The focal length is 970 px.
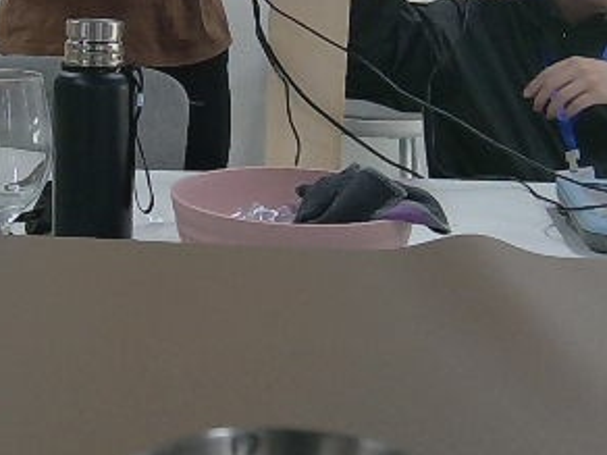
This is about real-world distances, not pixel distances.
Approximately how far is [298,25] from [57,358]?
0.813m

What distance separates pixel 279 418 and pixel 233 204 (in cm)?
46.9

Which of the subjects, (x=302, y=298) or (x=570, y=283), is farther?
(x=570, y=283)

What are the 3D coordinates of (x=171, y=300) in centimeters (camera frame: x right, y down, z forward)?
(-6.9, 3.8, 50.2)

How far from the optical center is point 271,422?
1.251ft

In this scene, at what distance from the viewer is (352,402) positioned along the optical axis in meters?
0.403

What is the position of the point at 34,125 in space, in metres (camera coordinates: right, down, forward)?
(-0.190, -0.072, 0.666)

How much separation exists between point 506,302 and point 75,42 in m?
0.432

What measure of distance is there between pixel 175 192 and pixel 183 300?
11.32 inches

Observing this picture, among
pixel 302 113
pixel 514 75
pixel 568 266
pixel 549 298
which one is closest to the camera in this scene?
pixel 549 298

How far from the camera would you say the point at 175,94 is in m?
1.322

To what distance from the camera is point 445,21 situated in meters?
1.595

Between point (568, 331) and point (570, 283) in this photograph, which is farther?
point (570, 283)

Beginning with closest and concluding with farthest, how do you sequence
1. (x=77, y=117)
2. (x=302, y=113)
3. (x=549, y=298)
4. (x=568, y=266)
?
1. (x=549, y=298)
2. (x=568, y=266)
3. (x=77, y=117)
4. (x=302, y=113)

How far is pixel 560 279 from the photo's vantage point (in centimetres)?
57.9

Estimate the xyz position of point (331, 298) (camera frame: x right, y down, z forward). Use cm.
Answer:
(1.4, 3.7, 52.2)

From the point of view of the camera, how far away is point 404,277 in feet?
1.854

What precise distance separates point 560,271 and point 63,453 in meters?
0.345

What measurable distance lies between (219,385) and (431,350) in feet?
0.357

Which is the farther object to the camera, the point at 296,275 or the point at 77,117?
the point at 77,117

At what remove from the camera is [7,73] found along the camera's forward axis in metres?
0.673

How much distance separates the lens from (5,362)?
0.415m

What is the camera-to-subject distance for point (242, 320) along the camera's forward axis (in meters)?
0.480
